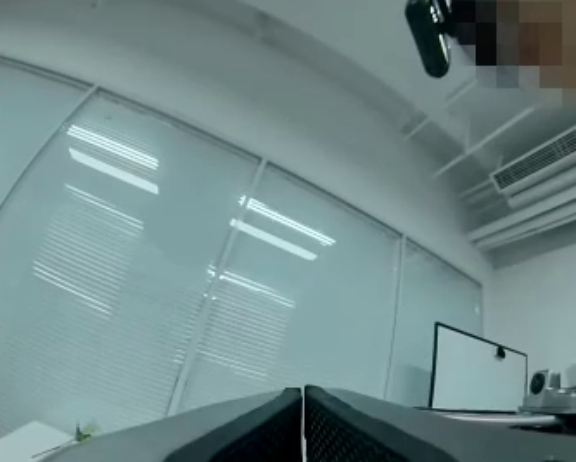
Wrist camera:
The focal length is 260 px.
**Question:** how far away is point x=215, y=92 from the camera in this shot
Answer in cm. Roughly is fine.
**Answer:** 160 cm

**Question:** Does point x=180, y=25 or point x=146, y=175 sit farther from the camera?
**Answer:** Point x=180, y=25

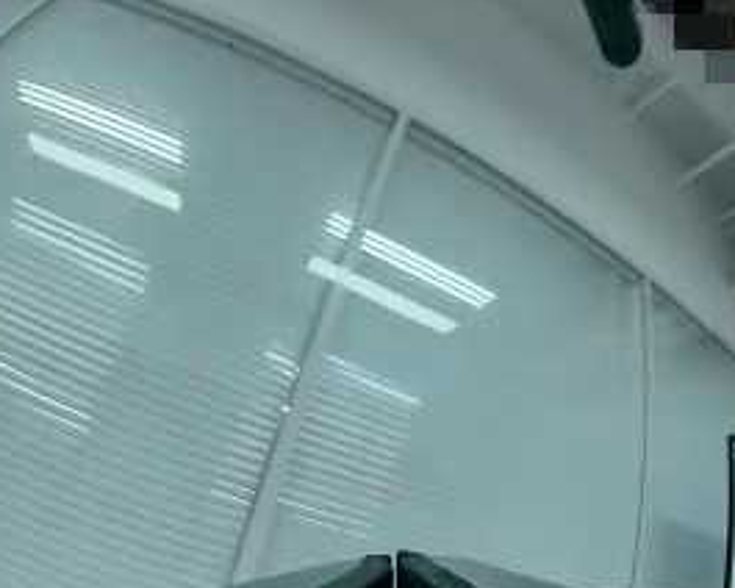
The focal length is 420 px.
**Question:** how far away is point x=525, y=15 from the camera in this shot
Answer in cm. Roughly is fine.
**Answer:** 186 cm

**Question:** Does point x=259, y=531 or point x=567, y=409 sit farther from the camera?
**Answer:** Point x=567, y=409

